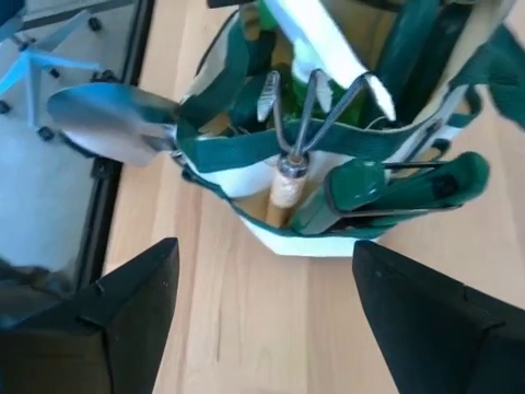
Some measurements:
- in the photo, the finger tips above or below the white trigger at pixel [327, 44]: below
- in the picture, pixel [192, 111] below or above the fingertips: above
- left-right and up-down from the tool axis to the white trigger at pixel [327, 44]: right: 31 mm / up: 63 mm
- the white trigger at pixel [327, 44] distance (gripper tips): 108 mm
